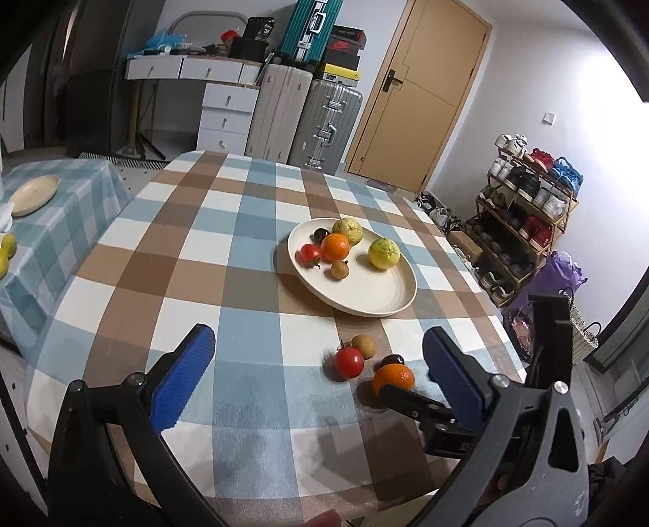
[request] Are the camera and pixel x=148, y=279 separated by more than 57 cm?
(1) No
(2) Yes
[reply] 1
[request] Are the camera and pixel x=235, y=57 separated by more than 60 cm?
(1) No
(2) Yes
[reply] 2
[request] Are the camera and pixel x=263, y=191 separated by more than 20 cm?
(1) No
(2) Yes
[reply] 2
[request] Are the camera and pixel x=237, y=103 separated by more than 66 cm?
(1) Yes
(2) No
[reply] 1
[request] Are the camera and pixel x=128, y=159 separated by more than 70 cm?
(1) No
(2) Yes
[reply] 2
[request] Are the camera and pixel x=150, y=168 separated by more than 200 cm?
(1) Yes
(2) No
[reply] 2
